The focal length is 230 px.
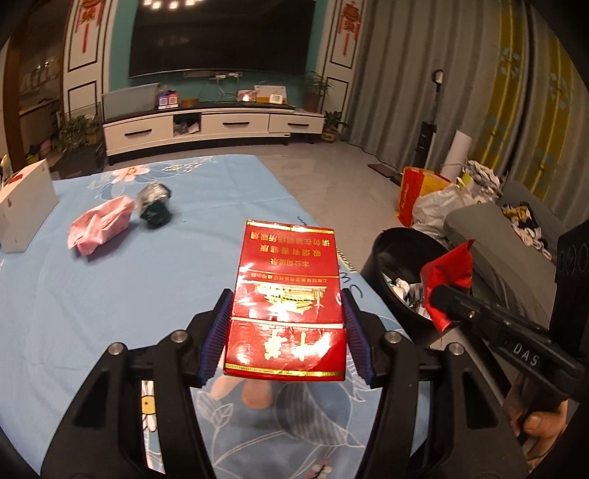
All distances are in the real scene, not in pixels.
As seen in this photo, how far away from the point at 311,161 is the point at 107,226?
5.801ft

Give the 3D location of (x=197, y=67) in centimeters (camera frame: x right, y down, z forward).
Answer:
(-75.9, -145.7, 144.6)

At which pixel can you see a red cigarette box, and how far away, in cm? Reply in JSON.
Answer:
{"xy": [287, 295], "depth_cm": 11.0}

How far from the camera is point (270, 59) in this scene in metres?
1.656

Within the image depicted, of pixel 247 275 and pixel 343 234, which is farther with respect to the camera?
pixel 343 234

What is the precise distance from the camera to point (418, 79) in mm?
1491

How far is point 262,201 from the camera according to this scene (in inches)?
16.66

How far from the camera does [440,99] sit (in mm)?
1353

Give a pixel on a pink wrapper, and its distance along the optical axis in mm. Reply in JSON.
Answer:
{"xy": [99, 225], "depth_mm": 244}

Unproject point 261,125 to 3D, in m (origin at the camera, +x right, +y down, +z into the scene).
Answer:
(-0.215, -0.986, 1.845)

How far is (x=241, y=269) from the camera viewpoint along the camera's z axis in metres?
0.116

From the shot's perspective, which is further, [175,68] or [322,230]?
[175,68]

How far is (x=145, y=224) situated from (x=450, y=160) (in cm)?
189.9

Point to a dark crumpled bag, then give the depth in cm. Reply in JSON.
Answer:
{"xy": [155, 206], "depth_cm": 30.7}

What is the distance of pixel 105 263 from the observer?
9.86 inches

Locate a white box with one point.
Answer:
[26, 206]

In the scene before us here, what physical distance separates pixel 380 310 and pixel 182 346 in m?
0.259

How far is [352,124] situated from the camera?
248.4 cm

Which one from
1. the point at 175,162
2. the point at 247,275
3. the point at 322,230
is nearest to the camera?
the point at 247,275

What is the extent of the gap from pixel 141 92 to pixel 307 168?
4.918 ft

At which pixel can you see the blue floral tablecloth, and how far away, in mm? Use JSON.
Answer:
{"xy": [110, 295], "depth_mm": 216}

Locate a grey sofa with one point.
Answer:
[493,236]

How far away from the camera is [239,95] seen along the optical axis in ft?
5.945
